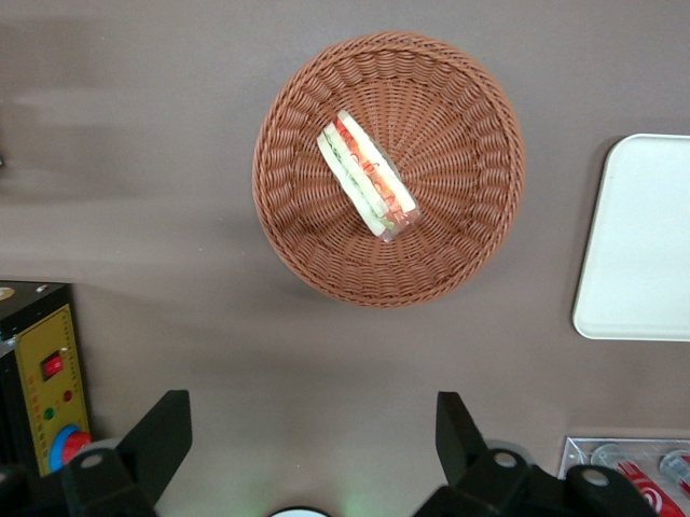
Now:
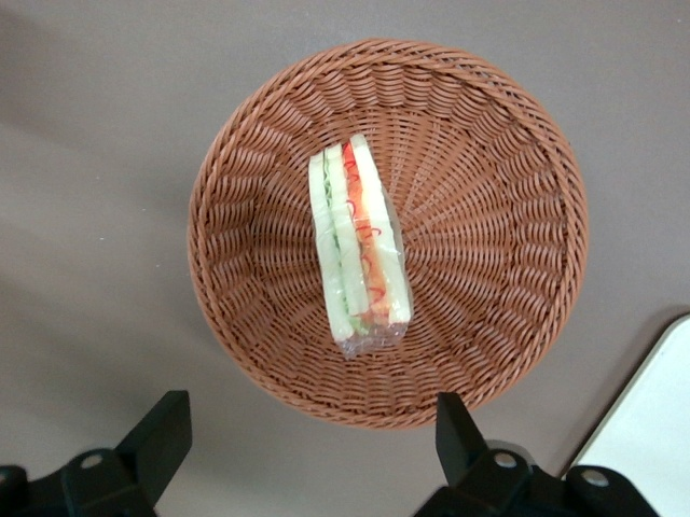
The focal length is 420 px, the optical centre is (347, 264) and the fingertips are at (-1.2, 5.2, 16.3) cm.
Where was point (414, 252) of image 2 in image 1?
[408, 174]
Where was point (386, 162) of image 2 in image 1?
[366, 121]
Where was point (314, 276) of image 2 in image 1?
[348, 216]
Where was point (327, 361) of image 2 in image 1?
[379, 272]
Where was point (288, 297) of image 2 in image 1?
[337, 239]
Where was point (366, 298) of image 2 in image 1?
[385, 204]
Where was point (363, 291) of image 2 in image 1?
[381, 201]
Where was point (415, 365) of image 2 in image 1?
[440, 252]
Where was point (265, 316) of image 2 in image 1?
[326, 256]
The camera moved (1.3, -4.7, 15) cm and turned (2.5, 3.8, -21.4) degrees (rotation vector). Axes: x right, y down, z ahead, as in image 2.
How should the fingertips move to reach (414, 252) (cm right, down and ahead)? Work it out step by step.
Same point in image 1: (408, 174)
Lens distortion: small
With the camera's turn undone = (408, 174) rotated by (-2.5, -3.8, 21.4) degrees = (405, 216)
Parallax in y = 216 - 252 = -36 px
Pixels from centre = 216 - 264 = -48 px
Depth = (focal length * move down - pixels from centre * move ahead) / parallax = (420 * (-4.7) - (-48) * 15) / (-36) = (-1974 - (-720)) / (-36) = -1254 / (-36) = 34.8 cm
Right of the camera = (x - centre x) * depth / focal length = (414 - 347) * 34.8 / 420 = 5.6 cm
Down from the camera = (y - centre y) * depth / focal length = (252 - 264) * 34.8 / 420 = -1.0 cm
From the fingertips = (right, down, depth) - fingertips = (5.6, -1.0, 34.8) - (-1.2, 5.2, 16.3) = (6.8, -6.2, 18.5) cm
Between the fingers? no
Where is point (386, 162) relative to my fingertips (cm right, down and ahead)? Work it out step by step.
Same point in image 1: (366, 121)
Lens distortion: small
With the camera's turn undone = (366, 121) rotated by (-2.5, -3.8, 21.4) degrees = (385, 153)
Parallax in y = 153 - 162 = -9 px, too small to triangulate
Depth ≈ 33.0 cm
Right of the camera = (x - centre x) * depth / focal length = (386 - 347) * 33.0 / 420 = 3.1 cm
Down from the camera = (y - centre y) * depth / focal length = (162 - 264) * 33.0 / 420 = -8.0 cm
From the fingertips = (right, down, depth) - fingertips = (3.1, -8.0, 33.0) - (-1.2, 5.2, 16.3) = (4.3, -13.2, 16.7) cm
Between the fingers? no
